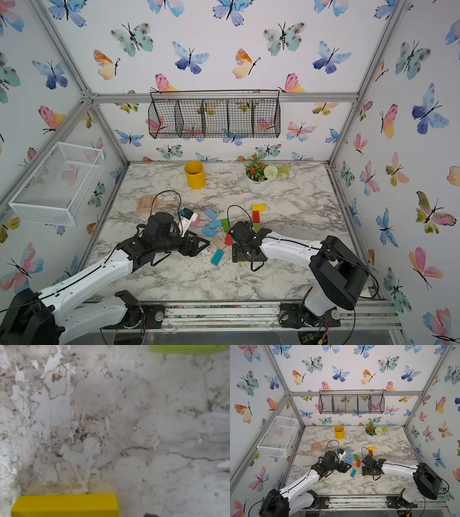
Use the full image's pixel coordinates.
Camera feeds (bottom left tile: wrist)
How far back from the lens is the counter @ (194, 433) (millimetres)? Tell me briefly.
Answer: Looks like 113 millimetres.
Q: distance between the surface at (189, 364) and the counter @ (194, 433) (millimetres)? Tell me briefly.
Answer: Approximately 34 millimetres.
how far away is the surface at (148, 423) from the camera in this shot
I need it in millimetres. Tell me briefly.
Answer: Maybe 107 millimetres.
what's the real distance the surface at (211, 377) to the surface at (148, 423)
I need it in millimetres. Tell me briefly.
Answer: Roughly 37 millimetres.
